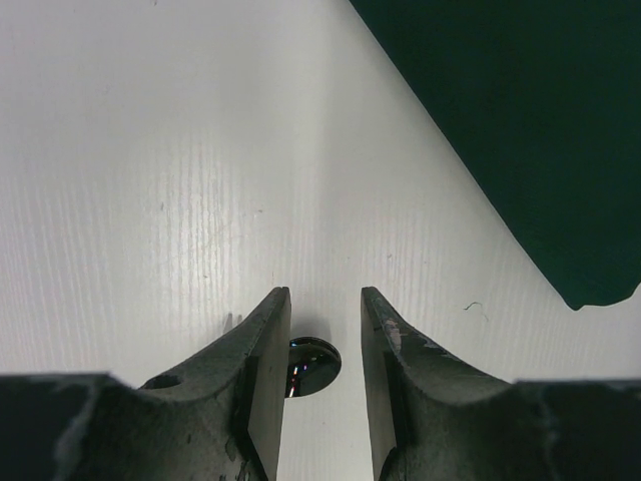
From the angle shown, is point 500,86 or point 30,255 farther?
point 30,255

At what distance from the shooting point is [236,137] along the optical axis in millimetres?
234

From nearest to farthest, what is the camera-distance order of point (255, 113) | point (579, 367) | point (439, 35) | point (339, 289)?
point (439, 35) < point (255, 113) < point (339, 289) < point (579, 367)

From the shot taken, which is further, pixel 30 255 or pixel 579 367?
pixel 579 367

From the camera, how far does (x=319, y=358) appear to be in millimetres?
244

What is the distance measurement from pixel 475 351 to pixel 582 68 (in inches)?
6.71

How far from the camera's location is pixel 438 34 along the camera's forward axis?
20.8 cm

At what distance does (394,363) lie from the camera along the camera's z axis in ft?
0.268

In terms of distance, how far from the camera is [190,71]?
0.226 m

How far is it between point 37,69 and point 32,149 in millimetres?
41

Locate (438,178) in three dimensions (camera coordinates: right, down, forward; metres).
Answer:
(0.067, -0.035, 0.244)

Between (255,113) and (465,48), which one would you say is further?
(255,113)

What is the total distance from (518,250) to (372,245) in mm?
89

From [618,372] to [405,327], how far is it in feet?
0.845

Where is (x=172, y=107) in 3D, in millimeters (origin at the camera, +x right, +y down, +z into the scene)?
(-78, -70, 229)

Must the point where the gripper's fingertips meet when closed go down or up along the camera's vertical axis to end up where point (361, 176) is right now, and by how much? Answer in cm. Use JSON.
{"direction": "up", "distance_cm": 5.5}

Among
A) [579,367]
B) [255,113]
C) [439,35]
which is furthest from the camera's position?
[579,367]

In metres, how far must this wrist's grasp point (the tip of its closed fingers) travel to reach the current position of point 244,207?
0.110

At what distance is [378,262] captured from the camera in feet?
0.832

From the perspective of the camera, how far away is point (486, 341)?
26.9cm

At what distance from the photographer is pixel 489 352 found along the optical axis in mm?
271

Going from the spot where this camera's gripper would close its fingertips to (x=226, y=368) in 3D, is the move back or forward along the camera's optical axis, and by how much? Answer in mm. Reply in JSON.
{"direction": "back", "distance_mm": 69}

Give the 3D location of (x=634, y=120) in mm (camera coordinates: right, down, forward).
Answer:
(164, -63, 221)

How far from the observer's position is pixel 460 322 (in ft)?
0.870

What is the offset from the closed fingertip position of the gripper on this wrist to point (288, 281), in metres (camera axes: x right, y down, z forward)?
(-0.020, 0.005, 0.105)

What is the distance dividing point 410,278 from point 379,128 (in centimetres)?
8.9

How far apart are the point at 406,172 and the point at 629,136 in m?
0.117
